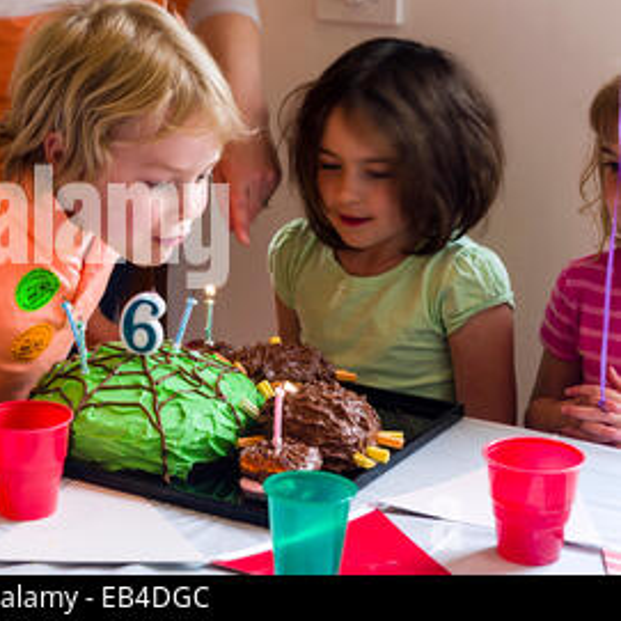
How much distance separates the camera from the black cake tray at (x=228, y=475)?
153 centimeters.
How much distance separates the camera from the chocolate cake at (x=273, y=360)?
171 centimeters.
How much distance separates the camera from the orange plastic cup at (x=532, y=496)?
138 centimeters.
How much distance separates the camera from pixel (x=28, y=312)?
175 centimeters.
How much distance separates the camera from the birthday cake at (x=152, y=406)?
155 centimeters.
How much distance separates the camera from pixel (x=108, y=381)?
159 centimeters.
